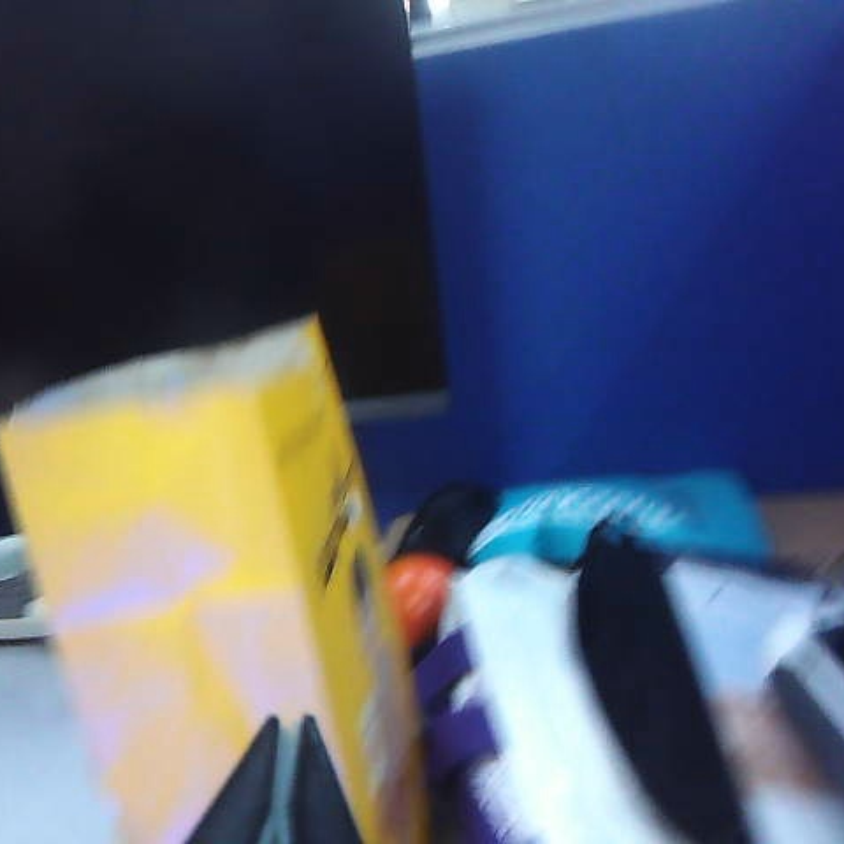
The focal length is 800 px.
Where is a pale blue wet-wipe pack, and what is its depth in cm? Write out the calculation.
Pixel: (698, 510)
Edges: (495, 515), (761, 519)
Size in the image = √((761 - 495)² + (519 - 515)²) = 266 px
True size ≈ 20.3 cm
Distance from the camera = focal length · true size / size in the image = 800 · 20.3 / 266 = 61.1 cm
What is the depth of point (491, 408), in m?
0.743
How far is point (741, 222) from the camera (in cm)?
65.9
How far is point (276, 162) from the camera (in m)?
0.579
